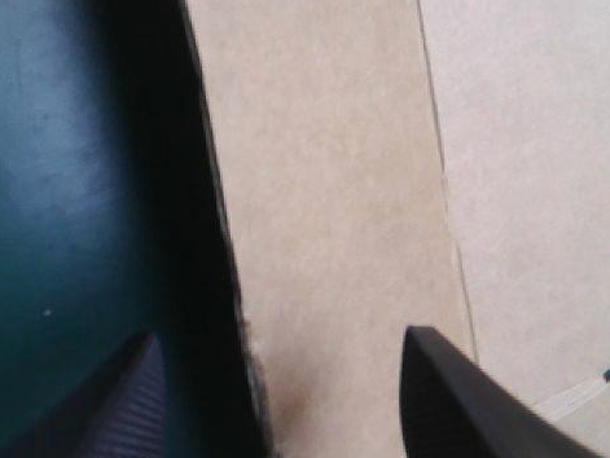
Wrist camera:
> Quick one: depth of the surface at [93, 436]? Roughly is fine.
81 millimeters
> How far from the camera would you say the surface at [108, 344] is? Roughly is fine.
158 millimeters
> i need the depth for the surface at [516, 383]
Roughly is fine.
230 millimeters
